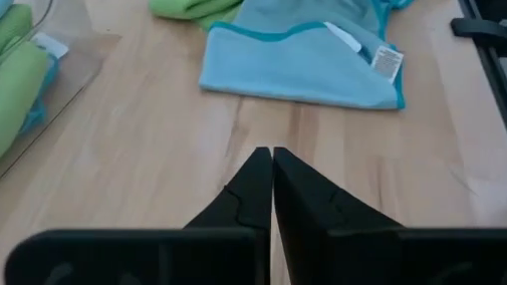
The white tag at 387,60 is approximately 2.4 cm in width.
